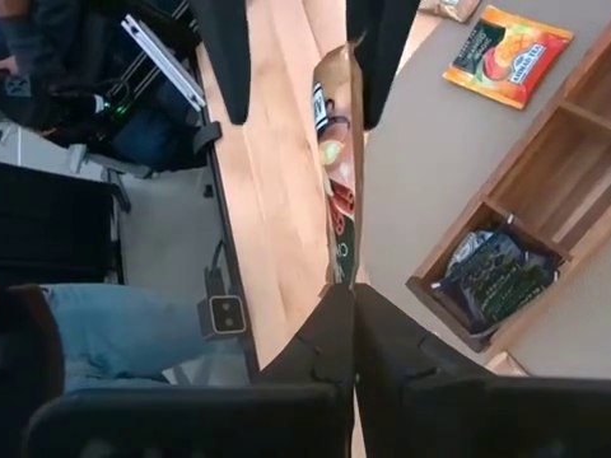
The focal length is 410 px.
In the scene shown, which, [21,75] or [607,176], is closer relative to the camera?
[607,176]

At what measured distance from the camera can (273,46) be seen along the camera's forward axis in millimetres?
527

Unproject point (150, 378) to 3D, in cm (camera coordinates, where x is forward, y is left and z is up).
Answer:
(86.7, 32.5, -31.5)

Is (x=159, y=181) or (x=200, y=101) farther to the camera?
(x=159, y=181)

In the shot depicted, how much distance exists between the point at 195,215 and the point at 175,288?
35.1cm

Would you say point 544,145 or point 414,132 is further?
point 414,132

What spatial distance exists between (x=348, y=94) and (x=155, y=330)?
0.884 metres

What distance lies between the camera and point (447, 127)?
36.3 cm

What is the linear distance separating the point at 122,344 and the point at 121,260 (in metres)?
1.574

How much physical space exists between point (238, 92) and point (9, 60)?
76.0 cm

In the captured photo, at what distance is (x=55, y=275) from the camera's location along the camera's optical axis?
1.973 metres

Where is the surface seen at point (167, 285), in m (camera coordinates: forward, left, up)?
(1.953, 0.651, -0.267)

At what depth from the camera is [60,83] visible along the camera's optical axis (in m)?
0.683

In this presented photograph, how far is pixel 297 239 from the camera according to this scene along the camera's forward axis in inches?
18.18

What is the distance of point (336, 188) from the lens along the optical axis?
4.63 inches

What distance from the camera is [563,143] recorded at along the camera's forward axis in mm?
287

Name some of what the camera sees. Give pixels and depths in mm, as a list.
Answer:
- dark sachet (493, 275): 269 mm

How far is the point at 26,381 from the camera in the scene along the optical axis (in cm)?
65.7
